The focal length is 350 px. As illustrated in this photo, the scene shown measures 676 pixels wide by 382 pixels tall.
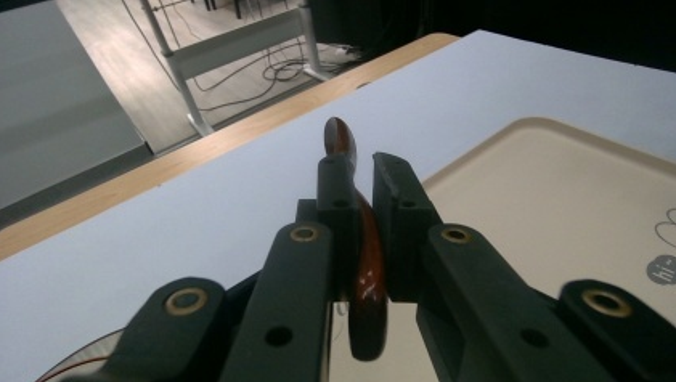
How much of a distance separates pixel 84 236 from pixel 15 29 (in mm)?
1378

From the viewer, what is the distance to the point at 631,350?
51 mm

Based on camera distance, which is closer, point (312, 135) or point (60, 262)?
point (60, 262)

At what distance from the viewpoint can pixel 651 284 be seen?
247 millimetres

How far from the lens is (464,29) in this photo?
1427 mm

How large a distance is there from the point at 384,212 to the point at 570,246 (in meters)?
0.26

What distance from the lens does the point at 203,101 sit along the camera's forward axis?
2130mm

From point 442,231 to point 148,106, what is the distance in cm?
250.3

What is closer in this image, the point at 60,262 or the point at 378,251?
the point at 378,251

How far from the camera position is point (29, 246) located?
40.2cm

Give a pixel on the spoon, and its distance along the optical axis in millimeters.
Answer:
(362,264), 87 millimeters

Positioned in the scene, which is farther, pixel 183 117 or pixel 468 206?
pixel 183 117

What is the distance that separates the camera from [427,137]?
41.4cm

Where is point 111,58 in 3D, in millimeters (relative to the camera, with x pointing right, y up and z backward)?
(-1977, 1157, -3013)

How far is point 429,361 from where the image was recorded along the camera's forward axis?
0.755 feet

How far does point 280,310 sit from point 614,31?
1315 millimetres

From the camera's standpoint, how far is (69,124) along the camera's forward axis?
57.79 inches

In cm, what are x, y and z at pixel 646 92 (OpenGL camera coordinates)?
(37.8, 12.1, -42.5)
